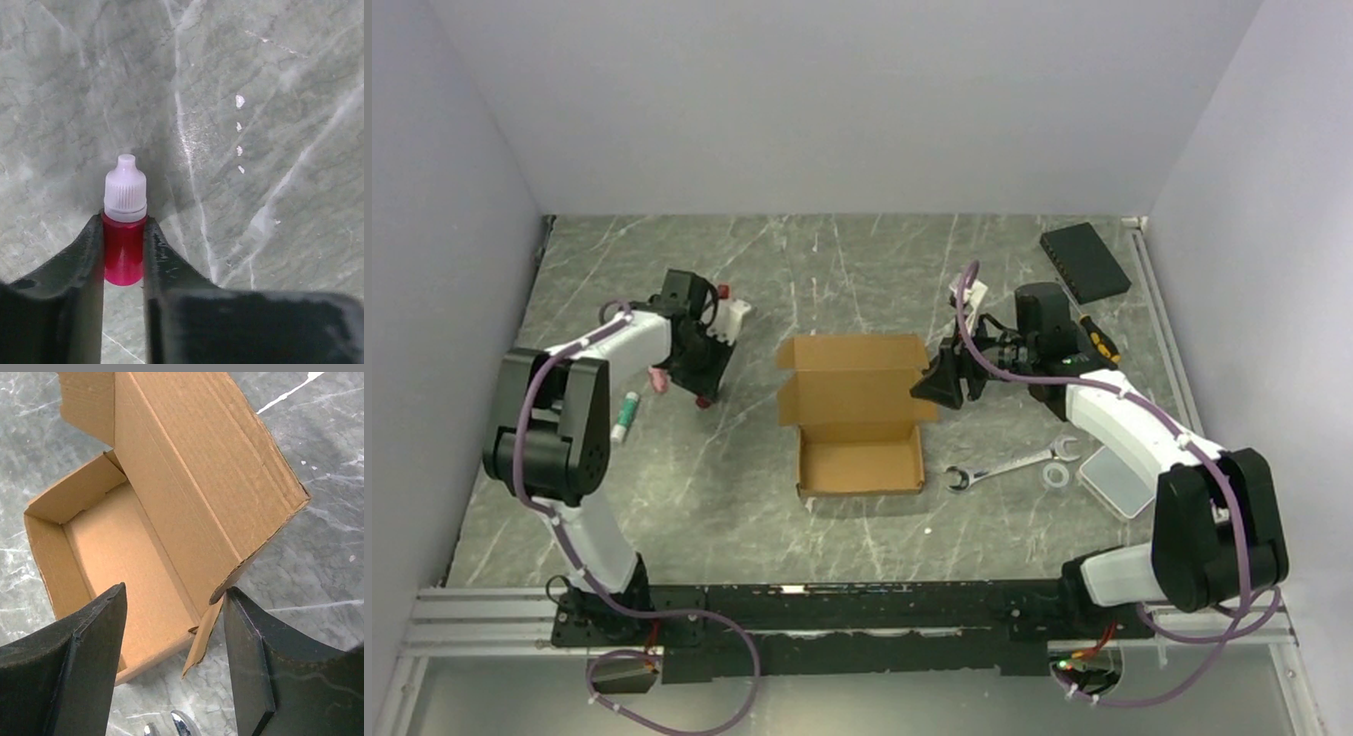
Report the depth value at the small red bottle near (124, 250). Report lengths in mm. Answer: 133 mm.
Give the depth of pixel (27, 23) relative to the camera. Report lengths in mm. Answer: 105 mm.
Tell me the distance between the camera and pixel (355, 99). Report lengths in mm. Answer: 135 mm.
Does pixel (261, 142) fall at a range of less than 80 mm from the camera? Write 1 for yes and 0 for no. Answer: 0
Pixel (316, 240) is less than 70 mm from camera, true? Write 1 for yes and 0 for no. Answer: 0
